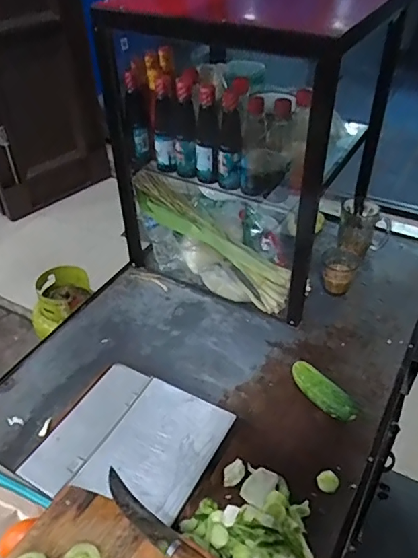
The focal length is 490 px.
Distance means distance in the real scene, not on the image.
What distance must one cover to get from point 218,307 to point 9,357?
147.3cm

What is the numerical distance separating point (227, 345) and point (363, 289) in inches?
12.17

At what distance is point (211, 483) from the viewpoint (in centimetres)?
69.5

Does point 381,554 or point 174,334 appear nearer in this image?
point 174,334

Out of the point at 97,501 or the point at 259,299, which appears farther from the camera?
the point at 259,299

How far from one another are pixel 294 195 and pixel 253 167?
0.08 m

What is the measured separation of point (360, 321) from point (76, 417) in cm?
54.0

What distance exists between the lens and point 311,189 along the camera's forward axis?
0.76 m

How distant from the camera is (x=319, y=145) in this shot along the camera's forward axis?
690 mm

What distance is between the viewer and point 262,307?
3.085 ft

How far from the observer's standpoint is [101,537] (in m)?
0.49

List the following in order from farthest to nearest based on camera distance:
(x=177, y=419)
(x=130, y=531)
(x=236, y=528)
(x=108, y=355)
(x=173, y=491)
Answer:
(x=108, y=355)
(x=177, y=419)
(x=173, y=491)
(x=236, y=528)
(x=130, y=531)

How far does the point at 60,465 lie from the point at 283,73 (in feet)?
2.64

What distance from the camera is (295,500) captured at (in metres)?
0.67

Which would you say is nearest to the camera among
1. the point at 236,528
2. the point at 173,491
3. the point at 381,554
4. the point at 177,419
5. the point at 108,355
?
the point at 236,528

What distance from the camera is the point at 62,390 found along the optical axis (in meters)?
0.81

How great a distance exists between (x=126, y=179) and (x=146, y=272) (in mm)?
213

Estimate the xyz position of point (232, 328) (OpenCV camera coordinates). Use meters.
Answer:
(0.045, 0.093, 0.912)

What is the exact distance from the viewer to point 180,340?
0.90 m

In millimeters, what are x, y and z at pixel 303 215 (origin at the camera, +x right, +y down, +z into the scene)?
(153, -103, 790)

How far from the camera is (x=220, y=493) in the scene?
0.68 metres

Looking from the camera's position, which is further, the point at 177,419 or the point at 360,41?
the point at 360,41

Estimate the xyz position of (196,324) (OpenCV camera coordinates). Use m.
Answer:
(-0.024, 0.086, 0.931)
